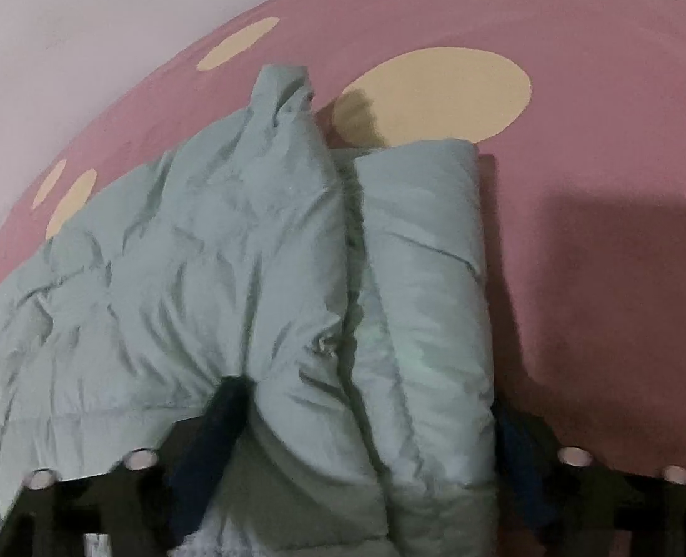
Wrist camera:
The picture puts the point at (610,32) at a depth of 0.135 m.
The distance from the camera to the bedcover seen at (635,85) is 0.111 m.
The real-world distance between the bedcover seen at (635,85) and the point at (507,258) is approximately 0.105 m.
